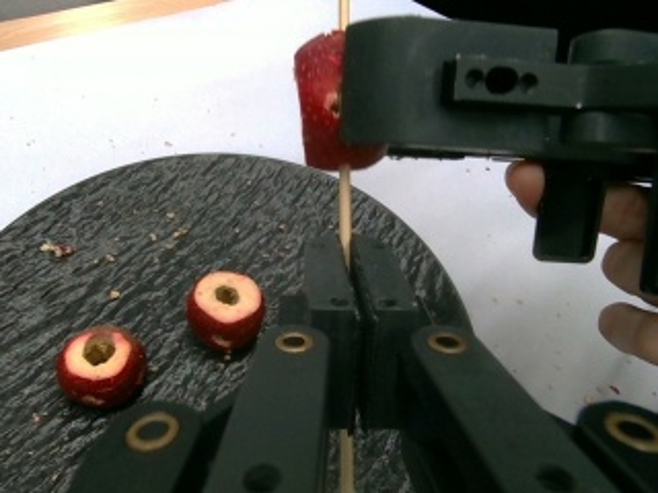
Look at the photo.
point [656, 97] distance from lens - 8.5 cm
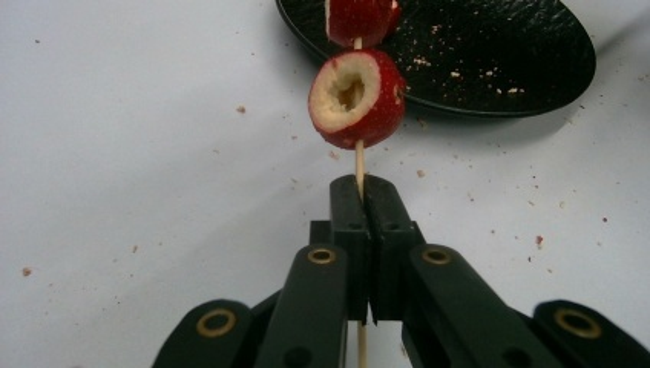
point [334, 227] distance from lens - 7.8 cm
